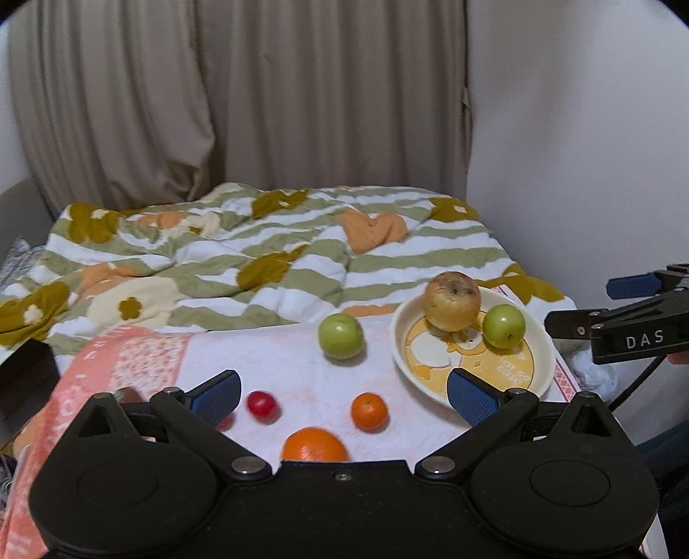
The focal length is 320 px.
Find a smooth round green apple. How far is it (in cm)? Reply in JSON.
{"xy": [340, 336], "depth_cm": 34.6}
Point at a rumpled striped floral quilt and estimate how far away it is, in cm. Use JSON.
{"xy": [259, 258], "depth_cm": 85.4}
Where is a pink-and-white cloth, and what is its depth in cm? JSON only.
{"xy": [284, 366], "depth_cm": 36.0}
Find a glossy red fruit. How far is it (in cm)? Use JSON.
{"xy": [263, 405], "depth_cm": 29.6}
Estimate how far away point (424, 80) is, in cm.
112.4
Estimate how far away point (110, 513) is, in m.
0.037
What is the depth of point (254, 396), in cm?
30.2
